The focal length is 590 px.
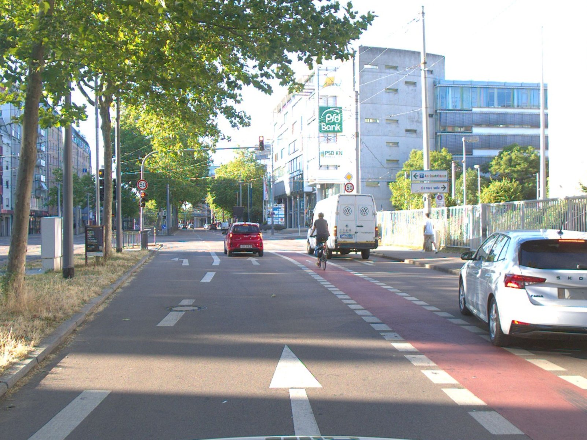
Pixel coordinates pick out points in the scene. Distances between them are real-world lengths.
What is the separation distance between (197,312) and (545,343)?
535cm

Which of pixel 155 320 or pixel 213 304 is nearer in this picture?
pixel 155 320

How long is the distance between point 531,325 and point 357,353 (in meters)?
1.99

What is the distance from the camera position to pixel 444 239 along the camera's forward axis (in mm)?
28823

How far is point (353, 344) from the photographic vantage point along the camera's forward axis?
7392 millimetres

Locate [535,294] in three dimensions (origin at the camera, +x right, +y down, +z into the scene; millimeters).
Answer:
(2692, 787, 6648)

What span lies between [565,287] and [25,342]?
617 centimetres

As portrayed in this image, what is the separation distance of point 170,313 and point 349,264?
12.3 meters

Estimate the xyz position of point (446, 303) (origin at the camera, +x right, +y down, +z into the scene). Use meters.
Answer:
(2.92, 1.53, 11.42)

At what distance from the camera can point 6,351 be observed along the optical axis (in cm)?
625

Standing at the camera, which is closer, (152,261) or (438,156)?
(152,261)

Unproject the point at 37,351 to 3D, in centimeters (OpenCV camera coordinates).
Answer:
(-283, 139, 649)

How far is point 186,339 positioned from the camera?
25.1 ft

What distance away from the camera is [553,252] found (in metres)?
7.25

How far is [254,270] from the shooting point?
1833cm

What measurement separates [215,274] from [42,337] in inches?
391

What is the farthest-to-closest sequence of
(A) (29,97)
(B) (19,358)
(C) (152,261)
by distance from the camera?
(C) (152,261)
(A) (29,97)
(B) (19,358)

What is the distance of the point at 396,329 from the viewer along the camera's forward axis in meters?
8.41

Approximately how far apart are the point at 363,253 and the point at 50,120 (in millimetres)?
16951

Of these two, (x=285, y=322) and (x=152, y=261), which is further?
(x=152, y=261)

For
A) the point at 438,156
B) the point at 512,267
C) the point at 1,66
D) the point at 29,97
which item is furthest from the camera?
the point at 438,156

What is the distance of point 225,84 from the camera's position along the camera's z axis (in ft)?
39.9

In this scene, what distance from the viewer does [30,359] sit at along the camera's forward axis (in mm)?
6123
